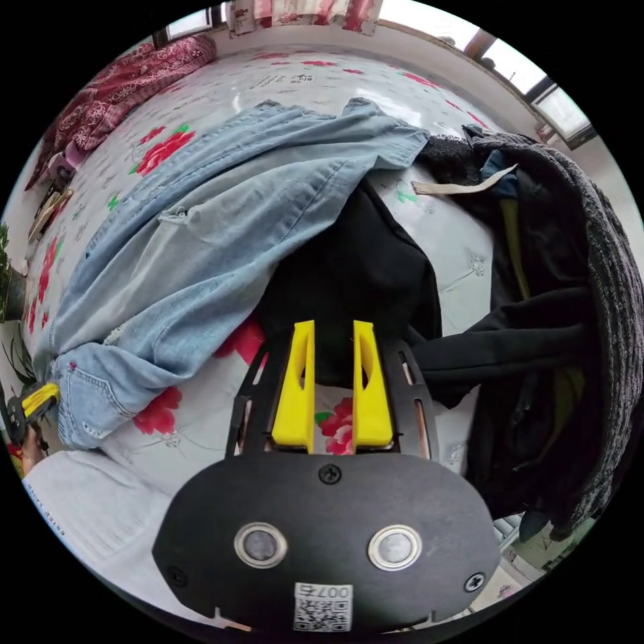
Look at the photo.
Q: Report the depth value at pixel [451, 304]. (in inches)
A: About 7.6 in
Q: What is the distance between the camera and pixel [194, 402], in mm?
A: About 161 mm
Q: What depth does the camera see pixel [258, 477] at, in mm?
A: About 43 mm
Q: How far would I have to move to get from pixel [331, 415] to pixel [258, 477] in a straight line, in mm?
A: About 139 mm
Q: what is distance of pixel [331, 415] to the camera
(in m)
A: About 0.173 m
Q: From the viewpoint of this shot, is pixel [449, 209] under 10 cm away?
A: No
